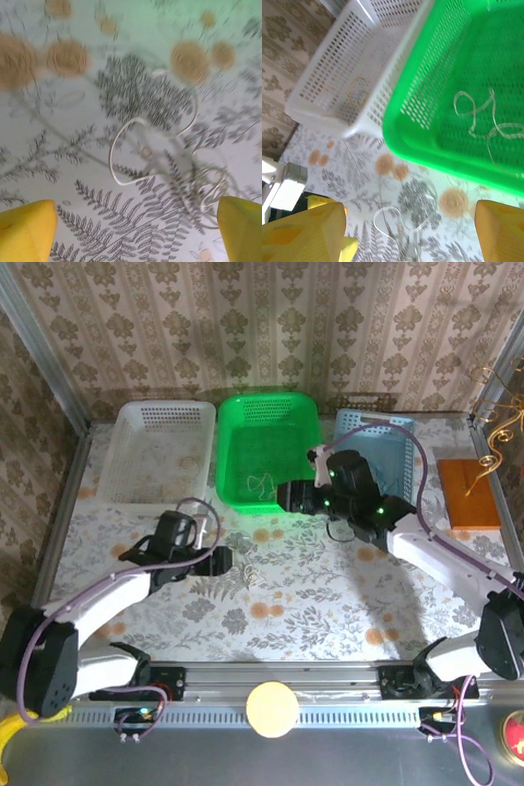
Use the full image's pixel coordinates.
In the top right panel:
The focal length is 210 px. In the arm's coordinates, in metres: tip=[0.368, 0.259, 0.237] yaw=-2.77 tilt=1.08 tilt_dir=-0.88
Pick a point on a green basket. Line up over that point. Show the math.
Green basket: pixel (411, 131)
Spot straight below the gripper: (499, 241)
Offset right in the picture: about -0.083 m
Offset up in the picture: about 0.150 m
Picture right, in the arm's axes = (cos(yaw), sin(yaw)) = (cos(-2.77), sin(-2.77)) = (-0.932, -0.363)
Picture up, in the arm's axes = (-sin(yaw), cos(yaw)) = (0.363, -0.932)
Move = offset right * picture right + offset up * picture up = -0.083 * (-0.932, -0.363) + 0.150 * (0.363, -0.932) = (0.132, -0.110) m
New position = tip + move = (0.368, 0.259) + (0.132, -0.110) = (0.500, 0.149) m
Distance to move = sqrt(0.132^2 + (-0.110)^2) = 0.172 m
Lined up already (within 0.02 m)? 0.172 >= 0.02, so no
